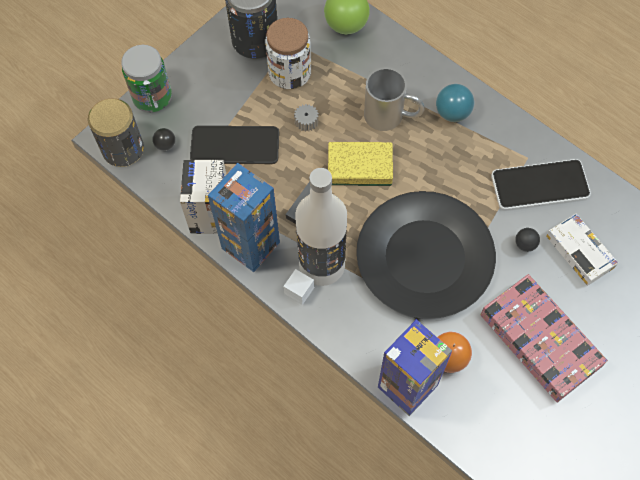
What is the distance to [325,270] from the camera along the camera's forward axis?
142.1cm

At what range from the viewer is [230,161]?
1569 millimetres

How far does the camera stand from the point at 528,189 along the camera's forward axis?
60.65 inches

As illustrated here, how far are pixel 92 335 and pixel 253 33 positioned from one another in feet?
2.881

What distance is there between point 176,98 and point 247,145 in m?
0.168

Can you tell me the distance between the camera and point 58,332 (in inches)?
82.90

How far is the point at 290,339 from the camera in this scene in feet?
6.869

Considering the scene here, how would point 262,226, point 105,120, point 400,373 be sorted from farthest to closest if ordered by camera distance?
point 105,120
point 262,226
point 400,373

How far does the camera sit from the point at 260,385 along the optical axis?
2.049 meters

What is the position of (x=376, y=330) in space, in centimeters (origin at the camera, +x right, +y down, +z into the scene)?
(9.0, 14.5, 144.7)

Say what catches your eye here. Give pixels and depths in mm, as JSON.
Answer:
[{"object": "sponge", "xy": [360, 163], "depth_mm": 1541}, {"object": "jar", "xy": [288, 53], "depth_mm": 1540}]

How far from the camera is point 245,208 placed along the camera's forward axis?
132.0cm

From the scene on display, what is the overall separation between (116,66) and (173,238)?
0.539 metres

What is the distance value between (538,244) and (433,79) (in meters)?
0.374

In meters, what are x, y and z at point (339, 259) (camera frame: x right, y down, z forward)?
(0.030, 0.030, 1.410)

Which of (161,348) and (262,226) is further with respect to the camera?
(161,348)

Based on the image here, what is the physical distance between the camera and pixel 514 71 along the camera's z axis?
239.7cm

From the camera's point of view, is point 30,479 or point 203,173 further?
point 30,479
